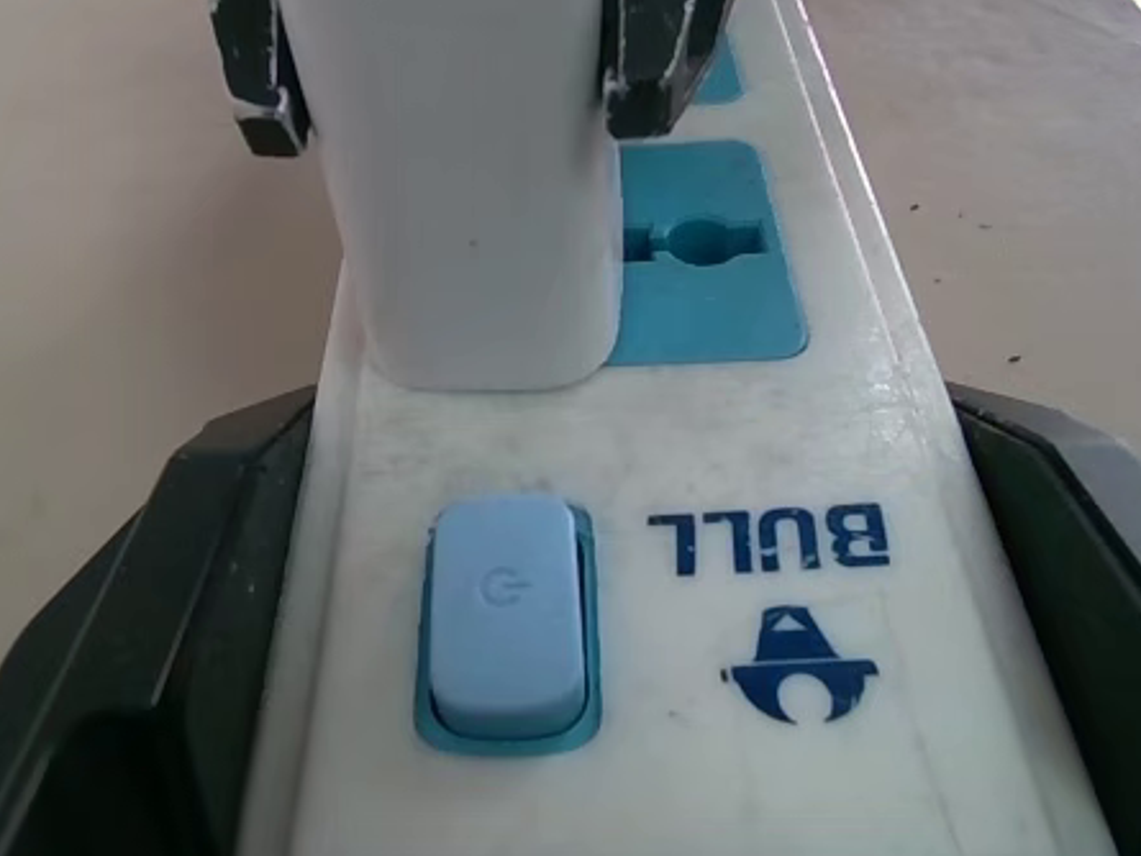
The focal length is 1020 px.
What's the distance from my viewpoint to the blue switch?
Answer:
about 74 mm
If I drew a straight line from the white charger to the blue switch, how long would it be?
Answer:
about 37 mm
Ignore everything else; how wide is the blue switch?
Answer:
about 11 mm
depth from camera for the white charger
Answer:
about 69 mm
